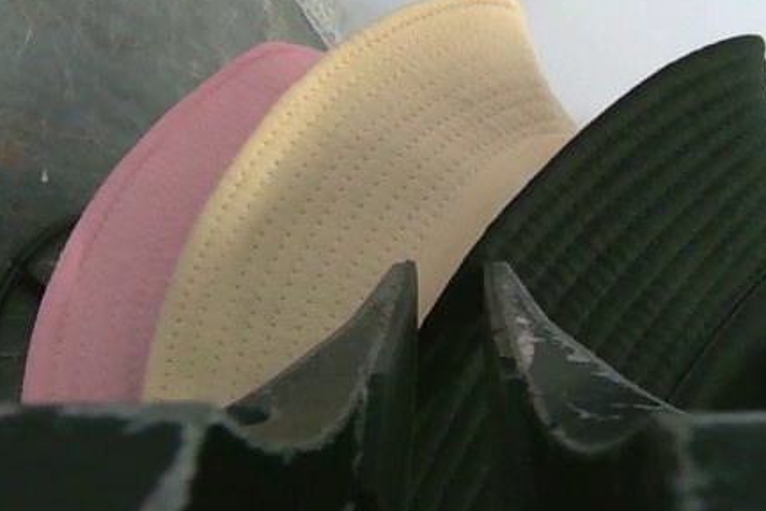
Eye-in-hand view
In this picture, the beige hat at (x=387, y=158) is left of the gripper or right? Tell me briefly.
From what I can see, left.
Please say whether the pink hat at (x=91, y=338) lies to the right of the robot's hand. (Y/N)
N.
